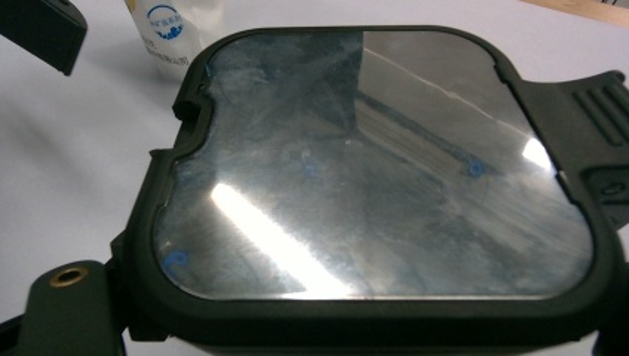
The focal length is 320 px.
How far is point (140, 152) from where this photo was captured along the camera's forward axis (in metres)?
0.174

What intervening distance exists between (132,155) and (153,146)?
0.011m

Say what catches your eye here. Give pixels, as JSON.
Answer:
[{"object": "dark lid", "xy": [371, 171]}]

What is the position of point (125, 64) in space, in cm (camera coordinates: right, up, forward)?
(-13.1, 7.9, 22.3)

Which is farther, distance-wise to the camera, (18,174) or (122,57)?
(122,57)

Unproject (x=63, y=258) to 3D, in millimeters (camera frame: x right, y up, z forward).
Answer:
(-108, -35, 137)

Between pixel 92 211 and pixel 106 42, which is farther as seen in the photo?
pixel 106 42

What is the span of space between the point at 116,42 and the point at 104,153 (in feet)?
0.384

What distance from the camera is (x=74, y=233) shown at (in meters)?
0.144

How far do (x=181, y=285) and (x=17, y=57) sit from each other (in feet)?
0.896

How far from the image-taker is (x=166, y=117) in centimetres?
19.0

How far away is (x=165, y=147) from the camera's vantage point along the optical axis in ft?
0.584

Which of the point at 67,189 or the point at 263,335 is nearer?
the point at 263,335

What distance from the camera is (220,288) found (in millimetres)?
61

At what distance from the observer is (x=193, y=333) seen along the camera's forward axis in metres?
0.058

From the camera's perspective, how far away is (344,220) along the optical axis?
0.231 ft

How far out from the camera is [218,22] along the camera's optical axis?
0.641ft

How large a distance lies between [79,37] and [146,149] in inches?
2.84
